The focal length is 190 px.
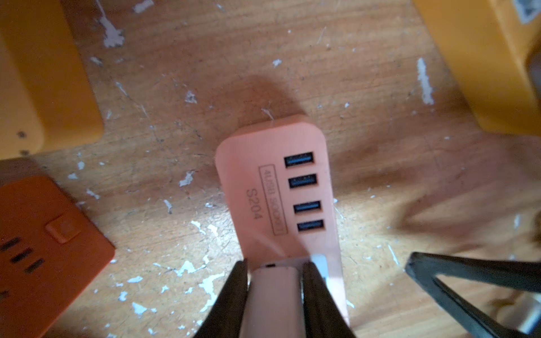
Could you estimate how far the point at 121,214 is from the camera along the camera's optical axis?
115 mm

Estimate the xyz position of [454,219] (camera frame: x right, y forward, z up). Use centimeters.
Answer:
(13.7, 14.3, -4.0)

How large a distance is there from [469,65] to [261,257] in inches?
5.78

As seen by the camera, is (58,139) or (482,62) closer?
(58,139)

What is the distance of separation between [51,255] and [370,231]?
0.183 metres

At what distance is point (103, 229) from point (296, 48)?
0.498ft

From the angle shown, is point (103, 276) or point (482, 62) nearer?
point (482, 62)

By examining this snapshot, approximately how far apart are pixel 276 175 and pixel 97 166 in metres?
0.103

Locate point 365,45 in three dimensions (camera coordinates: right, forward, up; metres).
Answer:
(0.051, 0.104, 0.061)

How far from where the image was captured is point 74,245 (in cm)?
10.0

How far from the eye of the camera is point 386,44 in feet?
0.346

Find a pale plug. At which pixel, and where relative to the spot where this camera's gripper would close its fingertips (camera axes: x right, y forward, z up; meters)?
[274,292], offset (0.000, -0.021, 0.003)

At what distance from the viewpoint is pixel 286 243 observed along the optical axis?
89 mm

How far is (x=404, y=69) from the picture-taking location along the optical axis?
110mm

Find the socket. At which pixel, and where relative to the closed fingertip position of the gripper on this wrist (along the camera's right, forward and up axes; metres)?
(281,188), offset (0.003, -0.014, 0.041)

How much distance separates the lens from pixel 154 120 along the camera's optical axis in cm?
10.3

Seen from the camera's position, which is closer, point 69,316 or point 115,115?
point 115,115

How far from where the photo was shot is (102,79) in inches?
3.71

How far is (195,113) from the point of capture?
104 millimetres
